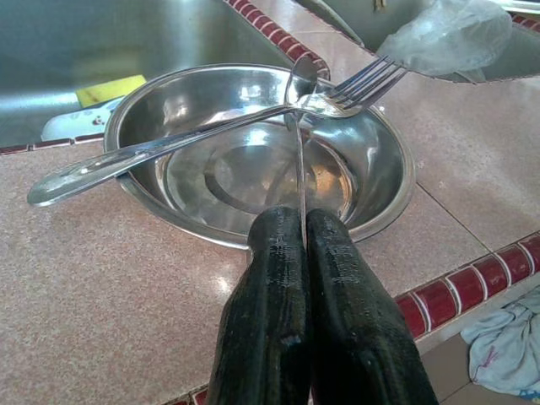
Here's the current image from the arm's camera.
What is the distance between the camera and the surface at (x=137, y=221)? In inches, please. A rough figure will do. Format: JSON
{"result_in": 6}
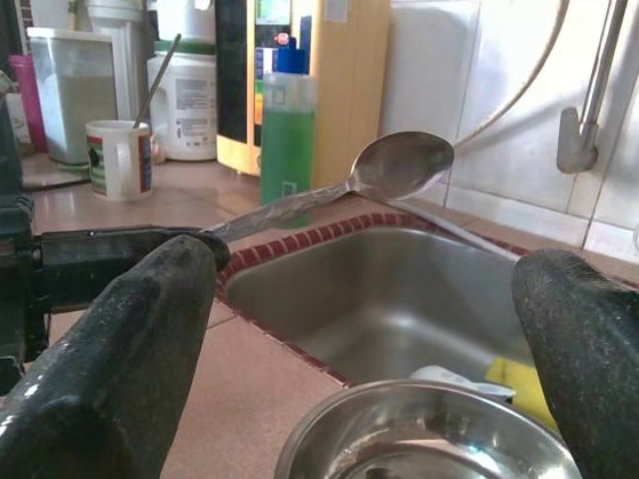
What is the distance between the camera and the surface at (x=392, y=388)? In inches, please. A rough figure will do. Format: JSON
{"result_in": 10}
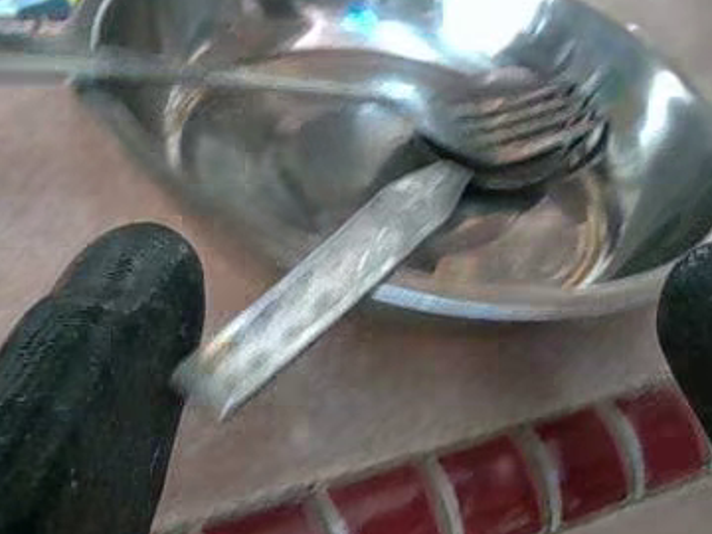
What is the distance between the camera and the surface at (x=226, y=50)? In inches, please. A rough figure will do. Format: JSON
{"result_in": 8}
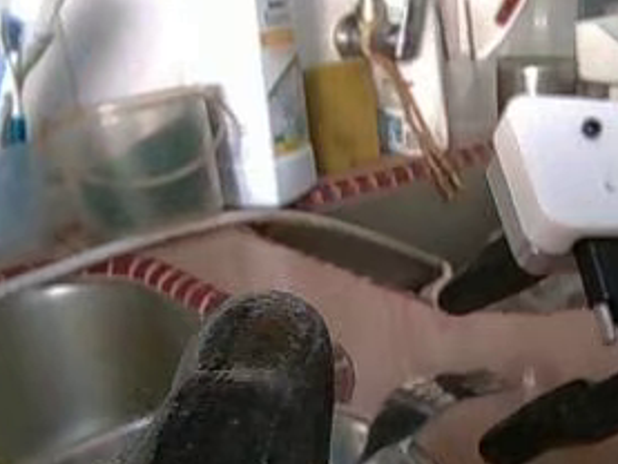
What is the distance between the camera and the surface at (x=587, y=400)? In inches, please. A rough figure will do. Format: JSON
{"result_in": 11}
